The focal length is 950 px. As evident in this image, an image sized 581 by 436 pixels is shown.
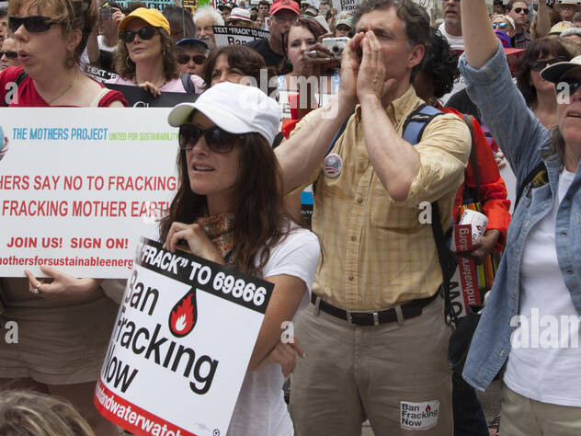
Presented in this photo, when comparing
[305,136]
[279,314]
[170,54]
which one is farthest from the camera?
[170,54]

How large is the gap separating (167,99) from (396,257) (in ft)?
7.26

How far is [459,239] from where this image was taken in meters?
3.77

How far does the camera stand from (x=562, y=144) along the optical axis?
9.72 ft

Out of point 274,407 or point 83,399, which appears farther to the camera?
point 83,399

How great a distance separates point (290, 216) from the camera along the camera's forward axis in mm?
2758

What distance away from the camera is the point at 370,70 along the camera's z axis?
10.1 feet

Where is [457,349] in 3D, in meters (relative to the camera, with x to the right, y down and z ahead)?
(0.60, 0.47, 3.44)

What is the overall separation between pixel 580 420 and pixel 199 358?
43.5 inches

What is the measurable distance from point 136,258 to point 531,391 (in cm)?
123

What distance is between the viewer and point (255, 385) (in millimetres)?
2604

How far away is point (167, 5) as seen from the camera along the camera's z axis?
33.8 feet

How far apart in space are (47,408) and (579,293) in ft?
5.05

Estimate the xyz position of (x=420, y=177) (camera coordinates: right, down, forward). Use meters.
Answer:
(0.42, -0.13, 3.03)

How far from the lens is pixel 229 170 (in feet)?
8.70

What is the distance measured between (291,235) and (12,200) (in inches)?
51.8

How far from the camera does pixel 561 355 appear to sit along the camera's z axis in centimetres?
280

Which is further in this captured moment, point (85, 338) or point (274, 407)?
point (85, 338)

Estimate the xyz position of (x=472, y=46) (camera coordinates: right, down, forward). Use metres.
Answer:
(0.58, -0.54, 2.98)

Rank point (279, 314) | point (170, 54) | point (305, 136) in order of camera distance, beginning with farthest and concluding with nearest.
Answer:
point (170, 54)
point (305, 136)
point (279, 314)

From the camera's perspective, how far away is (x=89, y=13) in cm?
384

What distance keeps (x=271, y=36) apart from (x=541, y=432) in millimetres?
6252

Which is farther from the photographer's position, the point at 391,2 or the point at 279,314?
the point at 391,2
